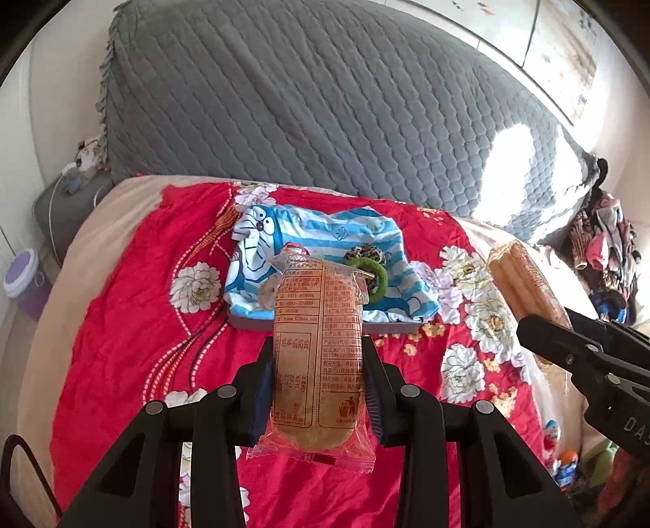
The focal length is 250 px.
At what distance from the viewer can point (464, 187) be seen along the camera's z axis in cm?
72.2

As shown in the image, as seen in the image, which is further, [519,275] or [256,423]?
[519,275]

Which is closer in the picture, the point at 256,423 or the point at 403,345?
the point at 256,423

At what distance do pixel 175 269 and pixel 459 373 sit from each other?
517 mm

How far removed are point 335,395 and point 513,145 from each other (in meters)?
0.993

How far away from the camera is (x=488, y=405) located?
2.39 inches

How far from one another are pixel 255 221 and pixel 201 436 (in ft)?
1.477

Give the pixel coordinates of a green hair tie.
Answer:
[370, 275]

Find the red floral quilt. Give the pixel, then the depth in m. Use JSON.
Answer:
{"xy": [133, 308], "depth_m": 0.312}

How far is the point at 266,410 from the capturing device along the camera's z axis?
3.18 inches

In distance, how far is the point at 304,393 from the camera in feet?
0.301

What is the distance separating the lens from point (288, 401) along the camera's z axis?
92 mm

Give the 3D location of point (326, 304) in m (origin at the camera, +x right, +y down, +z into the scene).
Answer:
(0.002, 0.012, 0.107)

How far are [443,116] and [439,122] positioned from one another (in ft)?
0.075

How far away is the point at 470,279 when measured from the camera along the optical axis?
505 mm

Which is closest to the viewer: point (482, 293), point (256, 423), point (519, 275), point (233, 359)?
point (256, 423)

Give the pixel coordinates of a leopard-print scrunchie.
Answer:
(363,254)

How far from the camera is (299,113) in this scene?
0.547m

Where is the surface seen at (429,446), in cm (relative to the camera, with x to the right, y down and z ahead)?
(2.8, 4.5, 5.0)

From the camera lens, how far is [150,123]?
47.4 cm
